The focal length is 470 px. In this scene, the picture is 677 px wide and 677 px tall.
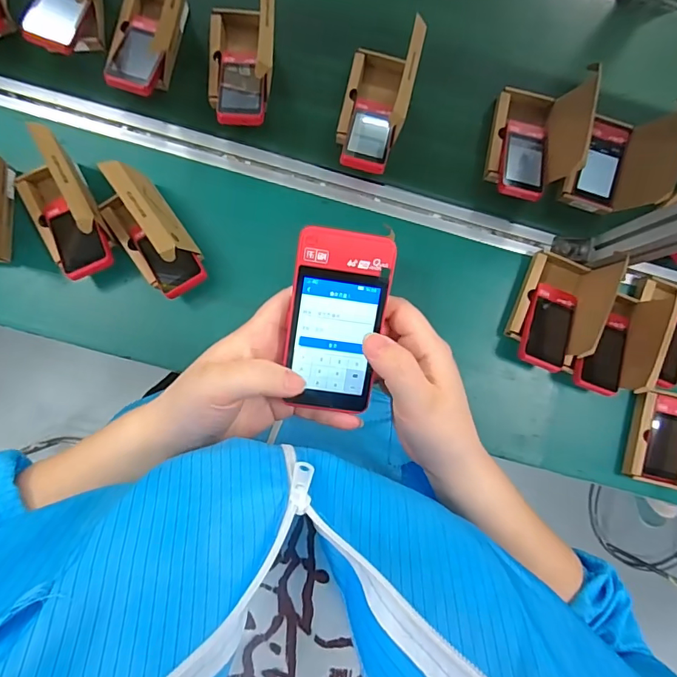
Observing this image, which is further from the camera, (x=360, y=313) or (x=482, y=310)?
(x=482, y=310)

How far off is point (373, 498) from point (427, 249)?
0.537 meters

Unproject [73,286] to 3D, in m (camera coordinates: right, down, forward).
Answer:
(-0.381, -0.075, 0.678)

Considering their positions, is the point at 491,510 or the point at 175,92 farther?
the point at 175,92

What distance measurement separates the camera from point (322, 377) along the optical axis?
0.316 m

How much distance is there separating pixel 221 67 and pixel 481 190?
42.7 centimetres

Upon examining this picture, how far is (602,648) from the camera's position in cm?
22.9

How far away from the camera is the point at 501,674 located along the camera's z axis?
212mm

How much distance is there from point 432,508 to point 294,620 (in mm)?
100

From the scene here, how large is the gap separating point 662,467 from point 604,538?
33.98 inches

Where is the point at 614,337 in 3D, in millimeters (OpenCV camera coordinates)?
(414, -1, 709)

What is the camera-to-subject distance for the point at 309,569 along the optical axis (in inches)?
9.72

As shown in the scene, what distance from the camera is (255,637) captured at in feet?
0.741

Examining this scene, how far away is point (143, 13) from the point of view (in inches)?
28.12

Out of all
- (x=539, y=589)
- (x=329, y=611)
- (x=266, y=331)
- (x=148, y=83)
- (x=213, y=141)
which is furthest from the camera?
(x=213, y=141)

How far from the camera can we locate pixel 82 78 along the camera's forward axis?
699 millimetres

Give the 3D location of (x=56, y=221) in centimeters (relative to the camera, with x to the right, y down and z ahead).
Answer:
(-40.5, -16.8, 67.9)

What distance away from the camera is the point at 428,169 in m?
0.738

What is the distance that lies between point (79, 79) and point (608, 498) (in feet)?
5.425

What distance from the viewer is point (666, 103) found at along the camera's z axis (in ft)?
2.654

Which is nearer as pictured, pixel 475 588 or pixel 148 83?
pixel 475 588

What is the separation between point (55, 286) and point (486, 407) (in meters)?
0.648

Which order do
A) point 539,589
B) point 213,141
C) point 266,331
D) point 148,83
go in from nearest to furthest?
1. point 539,589
2. point 266,331
3. point 148,83
4. point 213,141
